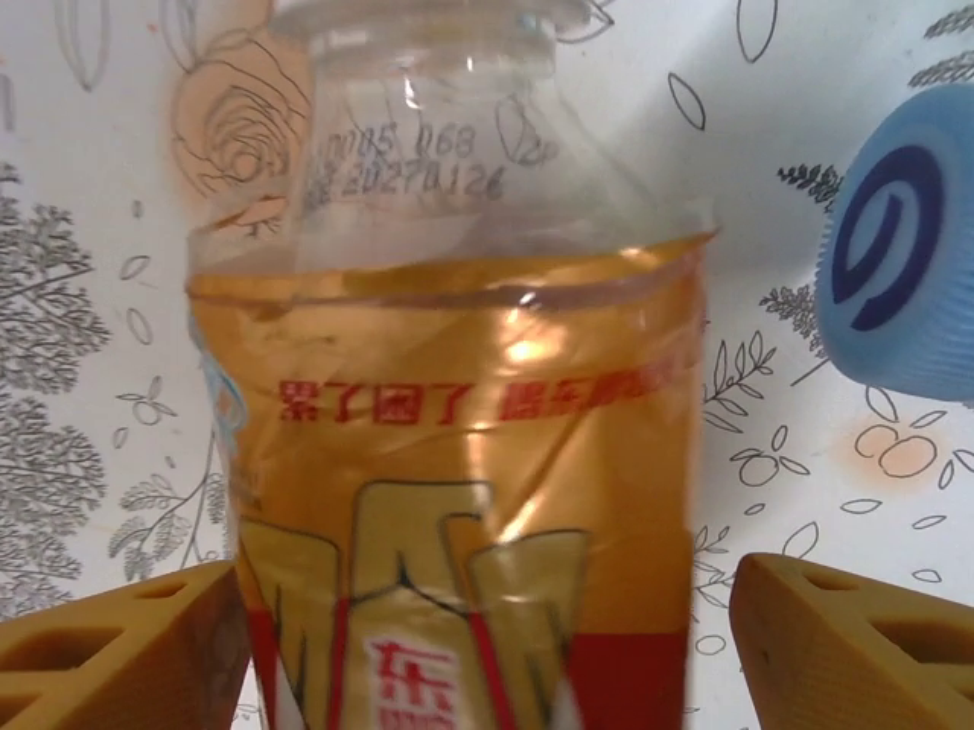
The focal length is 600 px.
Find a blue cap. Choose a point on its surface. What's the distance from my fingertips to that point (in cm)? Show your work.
Where the fingertips would meet: at (492, 588), depth ≈ 9.3 cm
Blue cap: at (898, 259), depth ≈ 6.0 cm
Forward = object depth − fingertip depth = 6.0 − 9.3 = -3.3 cm
Right of the fingertips ≈ 4.0 cm
Down from the fingertips ≈ -4.6 cm
Distance = √(forward² + right² + down²) = √((-3.3)² + 4.0² + (-4.6)²) = 6.9 cm
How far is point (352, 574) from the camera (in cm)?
6.0
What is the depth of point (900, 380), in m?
0.06
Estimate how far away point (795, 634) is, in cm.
7.5
